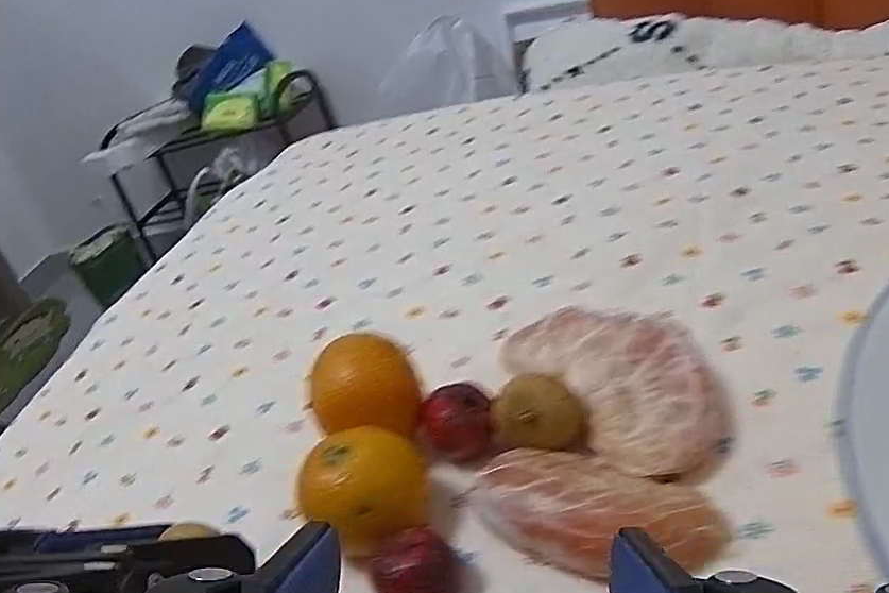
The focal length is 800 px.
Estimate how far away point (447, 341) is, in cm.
31.2
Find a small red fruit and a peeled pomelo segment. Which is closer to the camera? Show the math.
Small red fruit: at (458, 412), depth ~ 24.6 cm
Peeled pomelo segment: at (558, 509), depth ~ 19.8 cm
Comparison: 19.8 < 24.6
Closer: peeled pomelo segment
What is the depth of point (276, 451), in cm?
28.7
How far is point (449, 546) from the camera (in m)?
0.208
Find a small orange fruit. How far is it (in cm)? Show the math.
Pixel: (363, 379)
Edges: (309, 382), (419, 385)
Size in pixels = sqrt((419 - 309)**2 + (385 - 382)**2) = 110 px
Physical size ~ 3.7 cm
Depth = focal length * physical size / size in pixels = 800 * 3.7 / 110 = 26.9 cm
